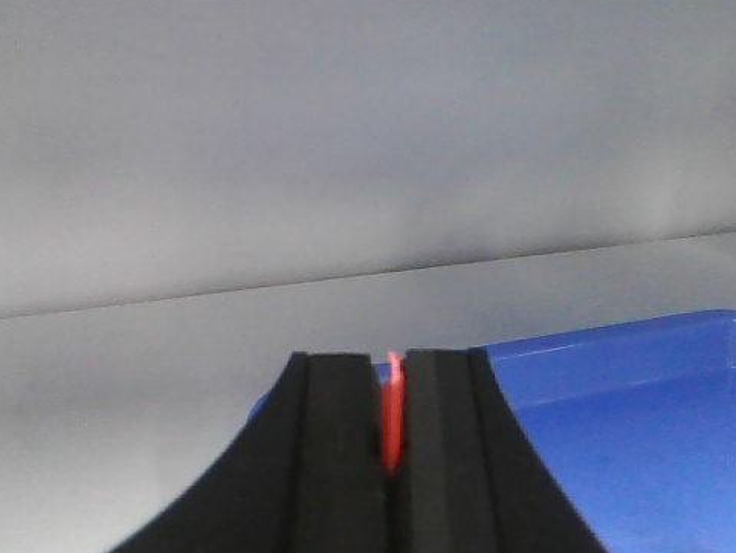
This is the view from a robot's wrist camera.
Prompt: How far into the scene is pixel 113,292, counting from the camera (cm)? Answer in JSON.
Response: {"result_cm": 55.2}

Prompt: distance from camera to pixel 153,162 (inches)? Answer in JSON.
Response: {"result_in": 20.5}

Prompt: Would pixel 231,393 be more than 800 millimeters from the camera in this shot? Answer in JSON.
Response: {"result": false}

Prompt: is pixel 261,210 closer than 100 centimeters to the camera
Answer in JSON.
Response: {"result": true}

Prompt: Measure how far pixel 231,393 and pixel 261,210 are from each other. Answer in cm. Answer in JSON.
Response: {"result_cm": 15.9}

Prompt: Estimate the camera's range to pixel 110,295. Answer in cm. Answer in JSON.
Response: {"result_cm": 55.2}

